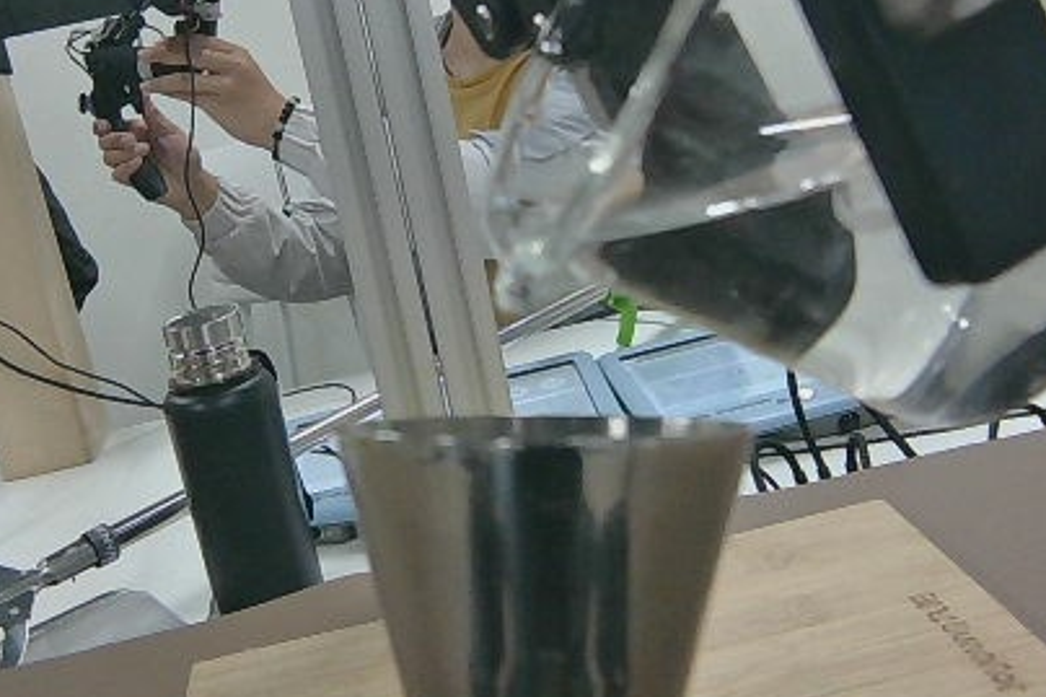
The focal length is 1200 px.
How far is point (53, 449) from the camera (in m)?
1.20
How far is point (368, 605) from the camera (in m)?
0.59
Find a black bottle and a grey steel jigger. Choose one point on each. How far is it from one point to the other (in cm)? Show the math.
Black bottle: pixel (226, 421), depth ≈ 72.8 cm
Grey steel jigger: pixel (542, 550), depth ≈ 11.6 cm
Offset across the image ≈ 16.3 cm
Depth offset = 72.8 − 11.6 = 61.2 cm
Straight-line distance = √(offset across the image² + depth offset²) = √(16.3² + 61.2²) = 63.3 cm
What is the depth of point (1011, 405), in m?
0.15
